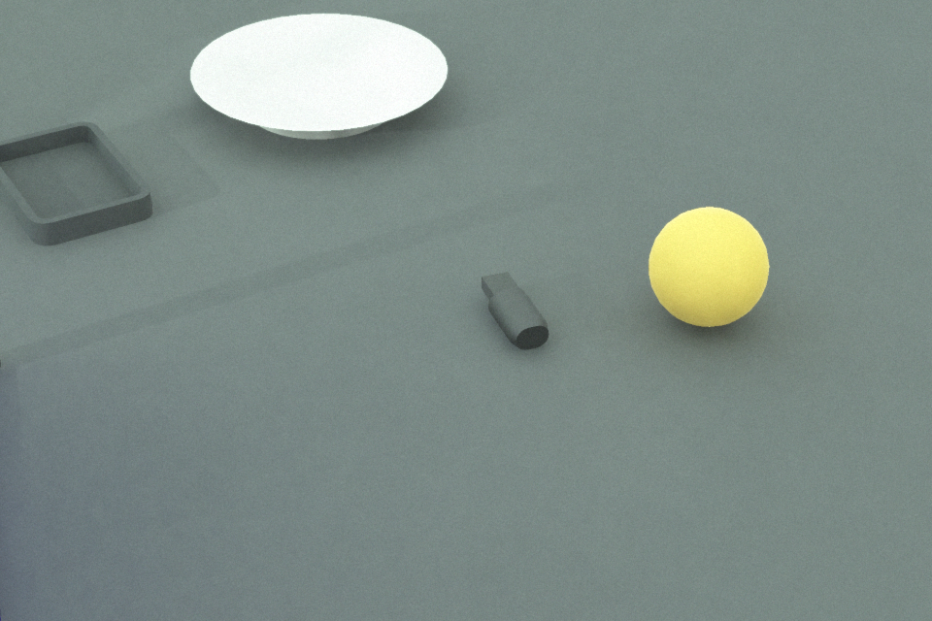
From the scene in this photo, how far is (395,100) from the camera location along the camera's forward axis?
39.35 inches

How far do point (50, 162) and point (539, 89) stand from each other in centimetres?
27.5

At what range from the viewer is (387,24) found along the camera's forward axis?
1045 millimetres

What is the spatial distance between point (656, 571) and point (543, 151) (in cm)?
32.9

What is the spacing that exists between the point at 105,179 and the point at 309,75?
152mm

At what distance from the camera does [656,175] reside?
94.7cm

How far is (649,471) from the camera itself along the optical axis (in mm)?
747

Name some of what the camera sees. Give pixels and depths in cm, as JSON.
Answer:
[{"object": "plug", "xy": [515, 311], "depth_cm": 81.6}, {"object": "tray", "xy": [70, 184], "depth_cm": 92.6}]

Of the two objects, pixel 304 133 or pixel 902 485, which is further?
pixel 304 133

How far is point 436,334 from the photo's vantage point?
826 mm

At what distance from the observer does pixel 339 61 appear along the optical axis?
1040 mm

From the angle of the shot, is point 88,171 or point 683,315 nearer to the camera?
point 683,315

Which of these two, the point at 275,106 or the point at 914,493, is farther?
the point at 275,106

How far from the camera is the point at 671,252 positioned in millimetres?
806

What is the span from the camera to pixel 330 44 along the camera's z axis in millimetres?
1046

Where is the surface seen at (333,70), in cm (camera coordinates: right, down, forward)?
(-7.6, -13.8, 103.3)

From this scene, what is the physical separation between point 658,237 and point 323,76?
0.934ft

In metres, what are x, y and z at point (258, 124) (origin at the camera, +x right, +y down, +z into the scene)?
(-0.108, -0.097, 0.945)
